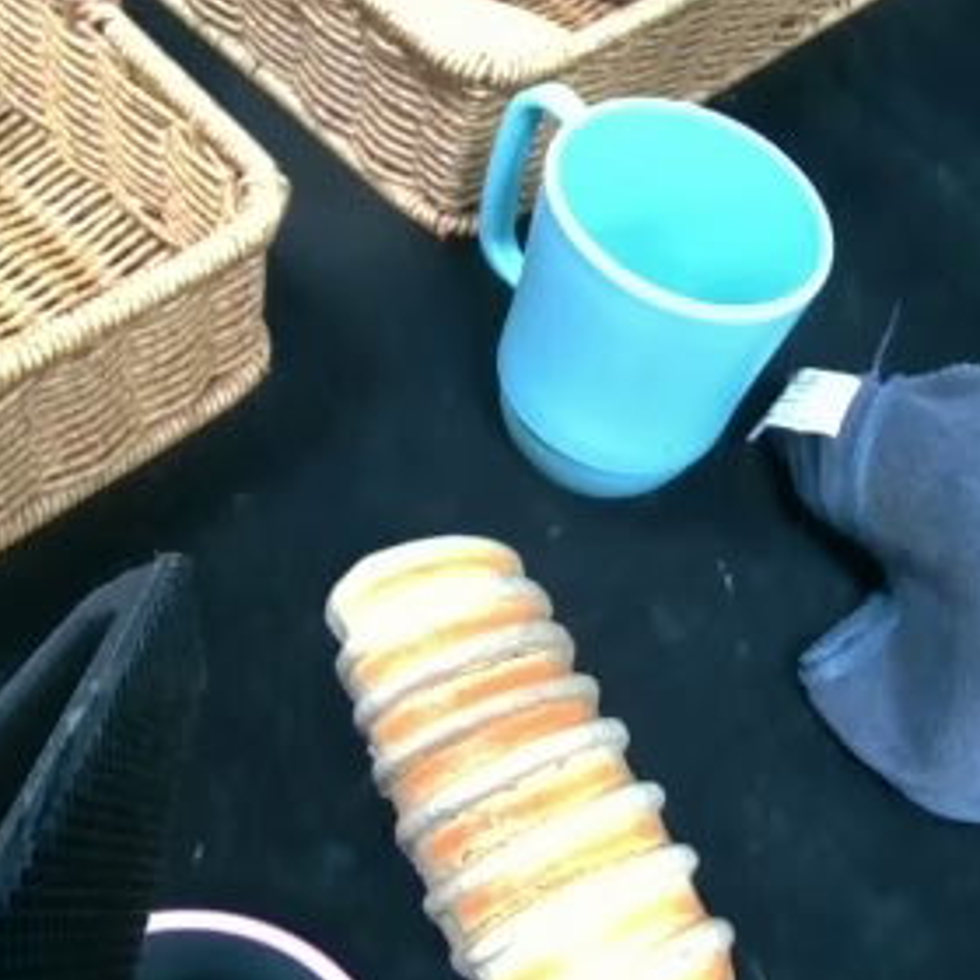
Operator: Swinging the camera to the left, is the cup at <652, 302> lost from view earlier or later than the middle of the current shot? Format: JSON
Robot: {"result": "earlier"}
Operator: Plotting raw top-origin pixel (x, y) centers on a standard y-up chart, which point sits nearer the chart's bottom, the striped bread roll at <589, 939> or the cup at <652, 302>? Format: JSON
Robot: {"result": "the cup"}
